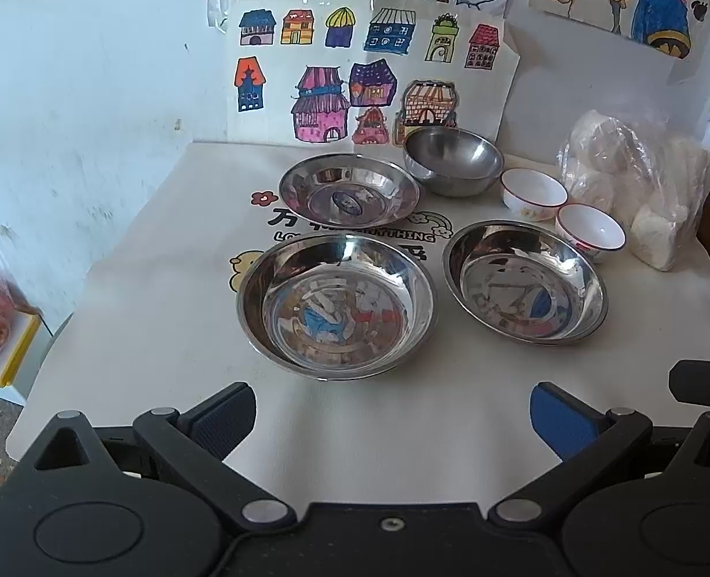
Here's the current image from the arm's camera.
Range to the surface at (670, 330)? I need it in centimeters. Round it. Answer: 37
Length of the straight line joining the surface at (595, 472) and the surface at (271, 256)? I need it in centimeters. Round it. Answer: 35
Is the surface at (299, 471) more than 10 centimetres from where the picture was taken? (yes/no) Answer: Yes.
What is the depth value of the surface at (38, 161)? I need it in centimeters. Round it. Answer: 62
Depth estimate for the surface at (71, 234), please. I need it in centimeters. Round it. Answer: 75
